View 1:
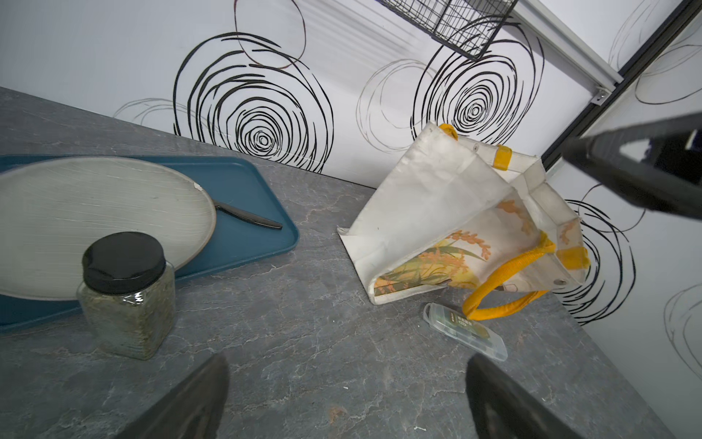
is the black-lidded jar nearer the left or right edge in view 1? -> Left
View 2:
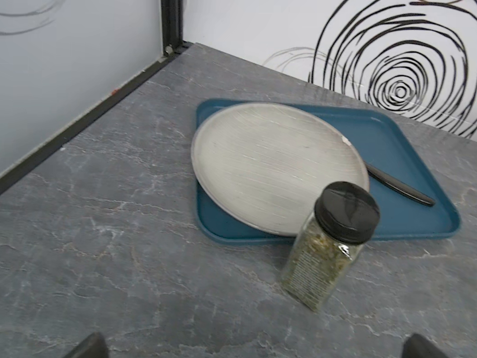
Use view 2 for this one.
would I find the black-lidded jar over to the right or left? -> Right
